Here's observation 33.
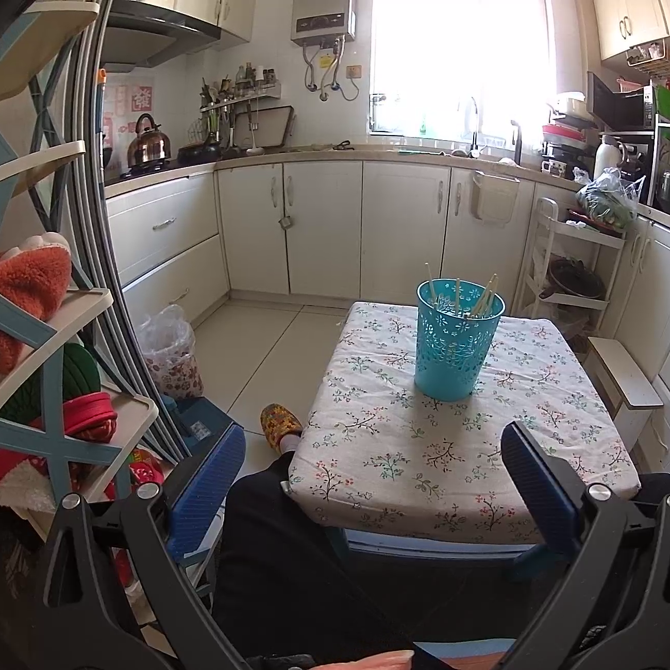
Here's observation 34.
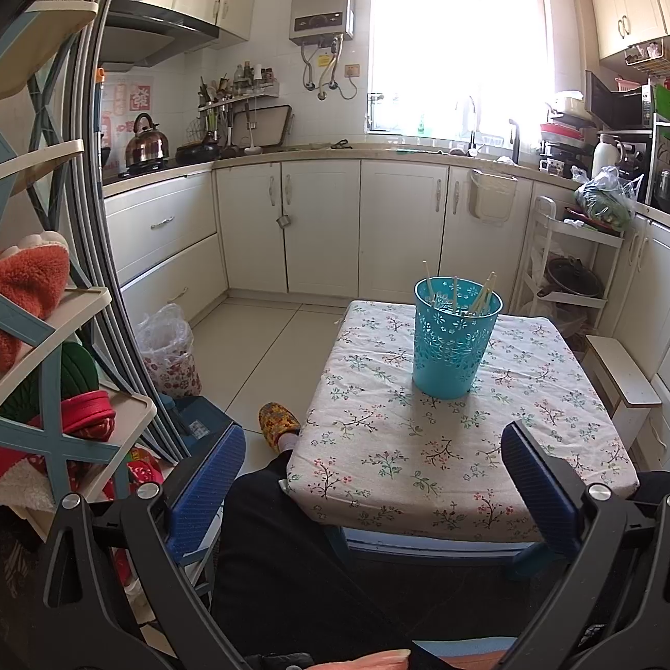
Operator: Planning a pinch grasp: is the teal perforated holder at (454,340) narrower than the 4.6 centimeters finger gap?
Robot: no
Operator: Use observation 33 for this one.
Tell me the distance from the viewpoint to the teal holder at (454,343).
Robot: 41.9 centimeters
